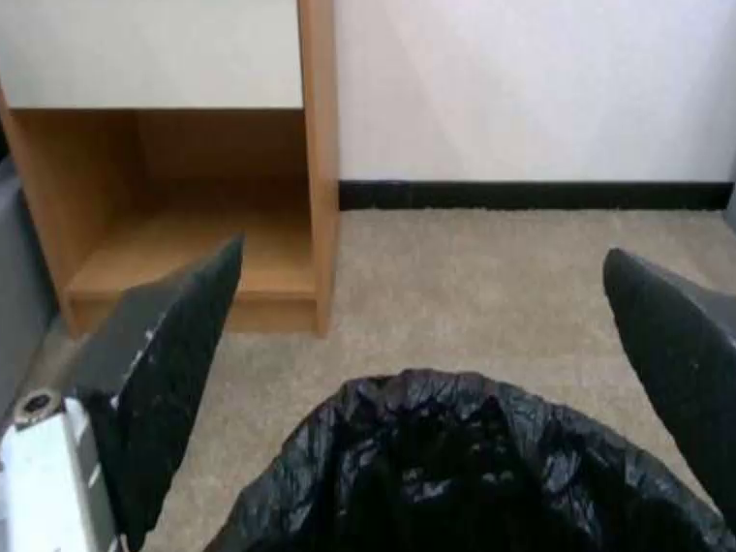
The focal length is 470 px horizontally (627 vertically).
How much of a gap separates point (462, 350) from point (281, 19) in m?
0.417

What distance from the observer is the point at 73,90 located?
0.565 meters

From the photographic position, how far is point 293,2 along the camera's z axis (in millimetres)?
524

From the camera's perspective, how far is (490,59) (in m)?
0.863

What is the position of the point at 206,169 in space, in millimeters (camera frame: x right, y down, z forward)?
(-306, -152, 914)

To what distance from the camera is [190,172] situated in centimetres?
91.4

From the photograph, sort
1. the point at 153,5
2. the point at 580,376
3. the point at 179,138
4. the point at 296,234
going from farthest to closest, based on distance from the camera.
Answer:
the point at 179,138 → the point at 296,234 → the point at 580,376 → the point at 153,5

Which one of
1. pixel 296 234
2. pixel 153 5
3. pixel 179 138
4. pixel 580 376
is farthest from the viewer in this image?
pixel 179 138

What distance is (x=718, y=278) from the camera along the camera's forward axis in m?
0.823

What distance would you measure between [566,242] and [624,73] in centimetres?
26.2

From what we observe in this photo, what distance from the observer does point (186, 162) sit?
908 millimetres

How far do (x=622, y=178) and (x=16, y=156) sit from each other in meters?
1.023

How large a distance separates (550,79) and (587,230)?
0.233 meters

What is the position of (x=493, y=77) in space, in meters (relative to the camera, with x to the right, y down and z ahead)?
(0.236, -0.279, 0.876)

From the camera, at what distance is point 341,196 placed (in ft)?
3.157

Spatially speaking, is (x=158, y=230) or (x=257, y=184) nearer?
(x=158, y=230)

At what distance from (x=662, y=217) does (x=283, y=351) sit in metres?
0.796

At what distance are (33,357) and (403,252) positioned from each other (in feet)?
1.885

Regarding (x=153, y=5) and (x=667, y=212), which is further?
(x=667, y=212)

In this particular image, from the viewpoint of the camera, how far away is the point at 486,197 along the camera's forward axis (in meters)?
0.968

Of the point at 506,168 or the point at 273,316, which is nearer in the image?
the point at 273,316

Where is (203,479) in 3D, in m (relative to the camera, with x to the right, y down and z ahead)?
(-0.188, 0.176, 0.557)

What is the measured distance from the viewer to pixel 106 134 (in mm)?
764
